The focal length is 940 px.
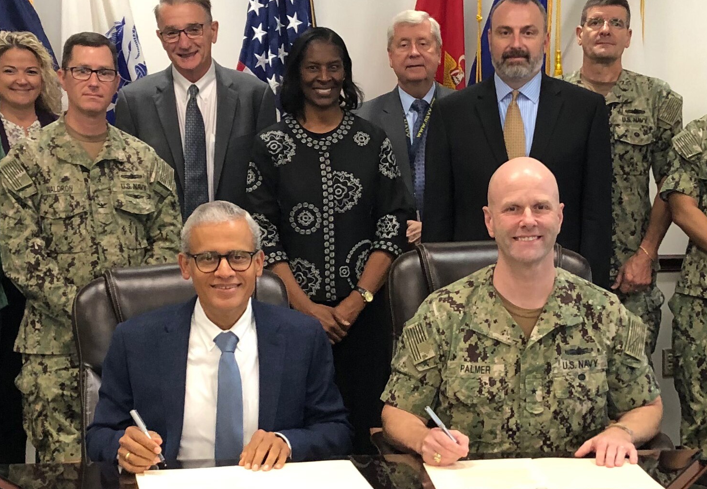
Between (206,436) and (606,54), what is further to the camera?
(606,54)

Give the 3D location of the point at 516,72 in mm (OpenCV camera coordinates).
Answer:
(588, -620, 3390)

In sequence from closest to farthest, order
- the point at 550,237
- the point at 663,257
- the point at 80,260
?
the point at 550,237 < the point at 80,260 < the point at 663,257

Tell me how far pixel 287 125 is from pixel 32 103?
1116 mm

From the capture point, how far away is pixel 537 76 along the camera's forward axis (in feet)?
11.3

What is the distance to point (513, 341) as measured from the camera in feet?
7.46

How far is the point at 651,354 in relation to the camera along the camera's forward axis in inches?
161

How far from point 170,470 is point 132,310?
638 millimetres

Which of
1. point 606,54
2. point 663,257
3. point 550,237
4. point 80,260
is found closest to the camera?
point 550,237

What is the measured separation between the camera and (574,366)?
89.2 inches

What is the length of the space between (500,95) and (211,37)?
1.20 m

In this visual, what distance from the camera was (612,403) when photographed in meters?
2.32

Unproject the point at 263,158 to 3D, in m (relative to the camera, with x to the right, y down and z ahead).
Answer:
(-0.33, -0.31, 3.40)

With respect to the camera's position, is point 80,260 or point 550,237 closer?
point 550,237

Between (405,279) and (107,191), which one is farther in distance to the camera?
(107,191)

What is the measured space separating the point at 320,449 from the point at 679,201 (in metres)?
2.01

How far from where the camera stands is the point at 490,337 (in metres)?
2.28

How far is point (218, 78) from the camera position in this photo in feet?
12.5

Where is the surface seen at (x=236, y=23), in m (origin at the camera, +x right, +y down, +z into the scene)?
(-0.59, -1.11, 4.72)

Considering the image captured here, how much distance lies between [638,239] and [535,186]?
5.67 feet

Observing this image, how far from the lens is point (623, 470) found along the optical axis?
1.93 metres

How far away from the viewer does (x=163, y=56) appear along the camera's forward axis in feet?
15.3

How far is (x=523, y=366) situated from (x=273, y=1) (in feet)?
9.35
